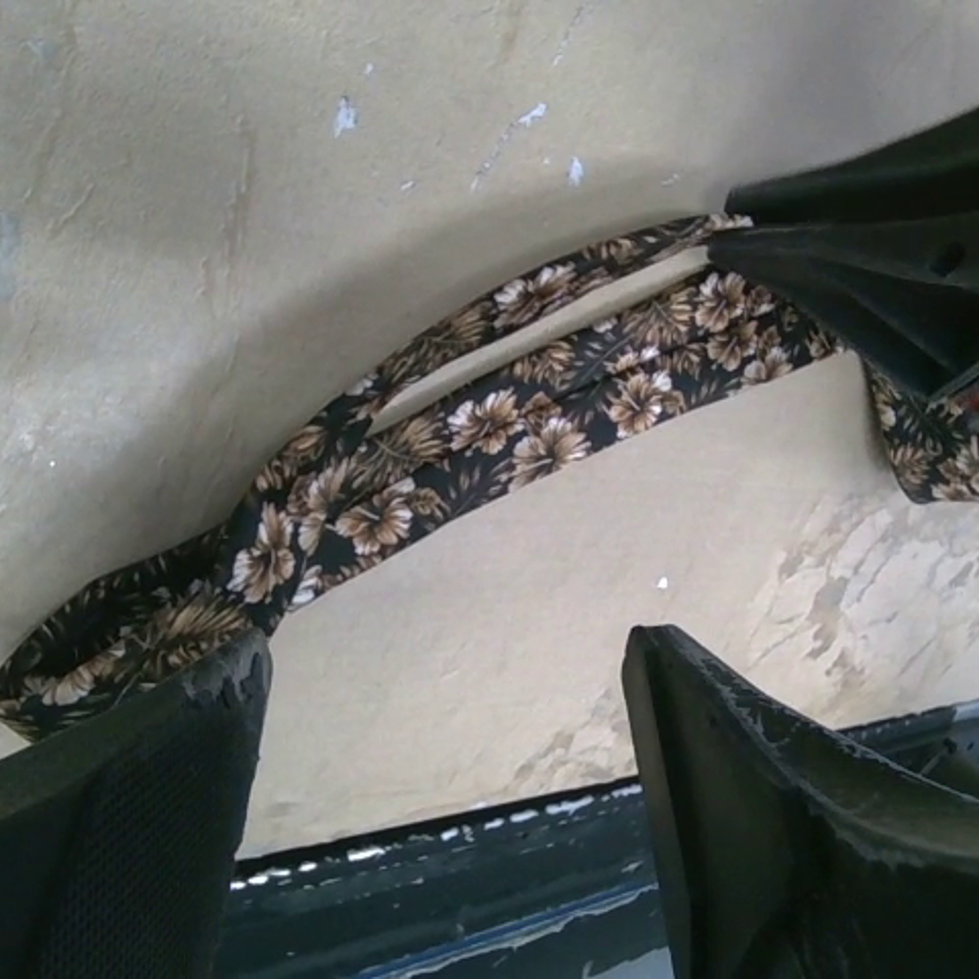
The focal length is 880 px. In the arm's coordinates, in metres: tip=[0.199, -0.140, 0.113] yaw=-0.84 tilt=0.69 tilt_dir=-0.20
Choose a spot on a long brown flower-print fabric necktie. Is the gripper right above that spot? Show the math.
Long brown flower-print fabric necktie: at (355, 490)
Going straight down, the gripper lands at: (265, 459)
Error right in the picture ≈ 0.025 m
Error up in the picture ≈ -0.016 m
Picture right, in the arm's axes = (cos(yaw), sin(yaw)) = (cos(-0.84), sin(-0.84)) = (0.667, -0.745)
Picture up, in the arm's axes = (-sin(yaw), cos(yaw)) = (0.745, 0.667)
Move = error right × picture right + error up × picture up = 0.025 × (0.667, -0.745) + (-0.016) × (0.745, 0.667) = (0.005, -0.029) m
New position = tip + move = (0.199, -0.140) + (0.005, -0.029) = (0.204, -0.169) m
Length of the move = √(0.005² + (-0.029)²) = 0.029 m
Lined up (within 0.02 m)? 0.029 ≥ 0.02, so no
